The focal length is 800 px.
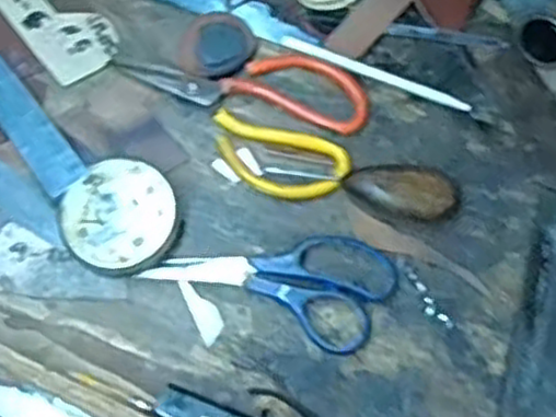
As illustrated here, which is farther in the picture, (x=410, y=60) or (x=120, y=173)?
(x=410, y=60)

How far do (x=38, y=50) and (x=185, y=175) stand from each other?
144 millimetres

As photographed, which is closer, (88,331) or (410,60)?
(88,331)

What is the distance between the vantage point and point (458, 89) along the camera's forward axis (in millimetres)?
596

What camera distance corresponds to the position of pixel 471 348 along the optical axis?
1.732 ft

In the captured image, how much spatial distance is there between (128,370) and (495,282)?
0.800ft

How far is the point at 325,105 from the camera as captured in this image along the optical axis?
0.564 m

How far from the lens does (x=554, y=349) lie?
52.0 centimetres

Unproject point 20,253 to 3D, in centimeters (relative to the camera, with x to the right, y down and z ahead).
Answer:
(-17.3, 2.9, 53.7)

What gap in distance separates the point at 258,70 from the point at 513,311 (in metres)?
0.235

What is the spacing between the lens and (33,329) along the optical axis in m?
0.526

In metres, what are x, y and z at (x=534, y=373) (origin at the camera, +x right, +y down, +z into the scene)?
(0.157, 0.100, 0.514)

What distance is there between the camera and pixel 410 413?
0.516 metres

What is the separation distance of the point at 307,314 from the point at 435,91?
190mm

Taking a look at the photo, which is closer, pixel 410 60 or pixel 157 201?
pixel 157 201

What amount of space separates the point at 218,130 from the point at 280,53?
75 millimetres

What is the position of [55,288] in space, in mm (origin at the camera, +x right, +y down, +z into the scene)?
(-148, 52, 534)

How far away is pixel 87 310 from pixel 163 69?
174 mm

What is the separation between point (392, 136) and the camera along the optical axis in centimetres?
56.3

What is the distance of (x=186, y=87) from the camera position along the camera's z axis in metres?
0.559

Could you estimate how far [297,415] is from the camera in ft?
1.689
